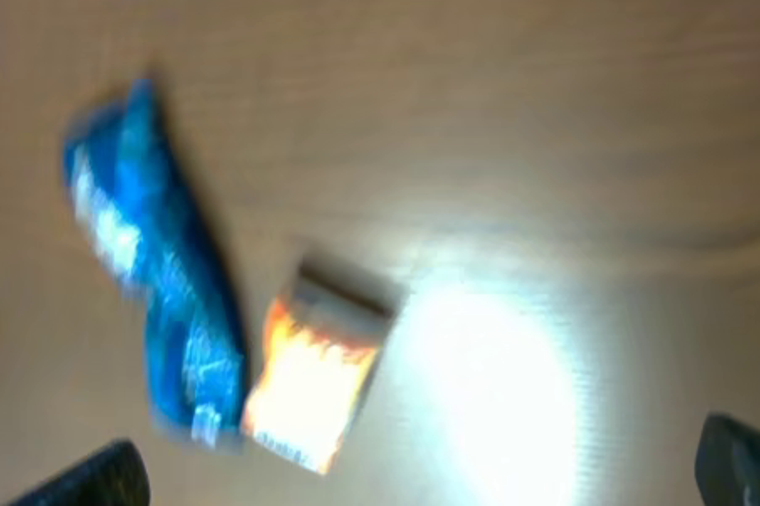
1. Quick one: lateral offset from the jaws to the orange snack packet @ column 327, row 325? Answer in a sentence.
With respect to the gripper tips, the lateral displacement of the orange snack packet @ column 327, row 325 is 0.037 m left.
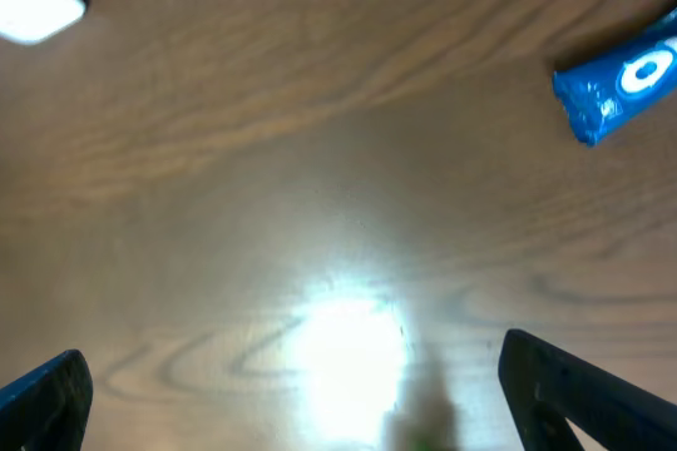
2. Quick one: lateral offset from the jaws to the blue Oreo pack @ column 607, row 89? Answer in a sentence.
With respect to the gripper tips, the lateral displacement of the blue Oreo pack @ column 607, row 89 is 0.230 m right.
